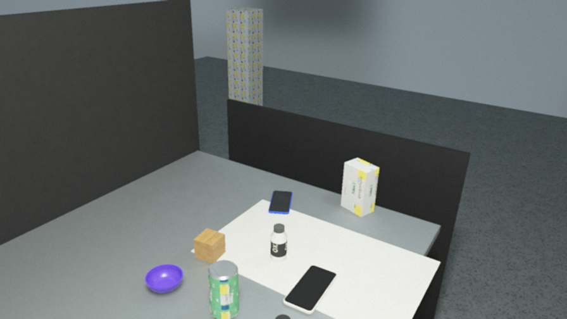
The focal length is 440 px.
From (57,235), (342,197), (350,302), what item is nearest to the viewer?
(350,302)

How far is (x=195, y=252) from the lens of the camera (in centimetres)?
118.3

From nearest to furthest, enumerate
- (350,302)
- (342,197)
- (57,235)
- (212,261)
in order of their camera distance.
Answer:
(350,302)
(212,261)
(57,235)
(342,197)

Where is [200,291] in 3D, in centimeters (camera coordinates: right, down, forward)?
(-20.1, 32.2, 107.5)

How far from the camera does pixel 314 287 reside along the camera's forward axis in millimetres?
1082

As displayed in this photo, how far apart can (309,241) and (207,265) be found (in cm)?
30.0

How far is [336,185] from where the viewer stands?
1796 mm

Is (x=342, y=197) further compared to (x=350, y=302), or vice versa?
(x=342, y=197)

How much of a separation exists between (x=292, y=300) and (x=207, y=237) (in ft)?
0.95

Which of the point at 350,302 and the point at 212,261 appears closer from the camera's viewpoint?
the point at 350,302

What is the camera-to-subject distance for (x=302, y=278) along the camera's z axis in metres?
1.11

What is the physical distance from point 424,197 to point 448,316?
31.81 inches

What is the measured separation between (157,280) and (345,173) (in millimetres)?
648

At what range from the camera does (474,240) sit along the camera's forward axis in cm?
264.3

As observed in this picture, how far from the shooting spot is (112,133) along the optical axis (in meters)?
1.46

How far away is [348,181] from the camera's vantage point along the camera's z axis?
1402mm

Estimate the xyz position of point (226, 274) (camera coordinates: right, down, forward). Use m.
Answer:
(-0.122, 0.247, 0.950)

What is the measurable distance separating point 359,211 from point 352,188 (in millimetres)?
75

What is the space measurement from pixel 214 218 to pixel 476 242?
6.138 ft

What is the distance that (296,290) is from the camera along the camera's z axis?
1.07 meters

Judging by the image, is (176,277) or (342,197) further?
(342,197)

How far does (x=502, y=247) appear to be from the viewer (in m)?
2.58

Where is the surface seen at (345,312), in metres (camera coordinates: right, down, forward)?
(0.143, 0.354, 1.021)
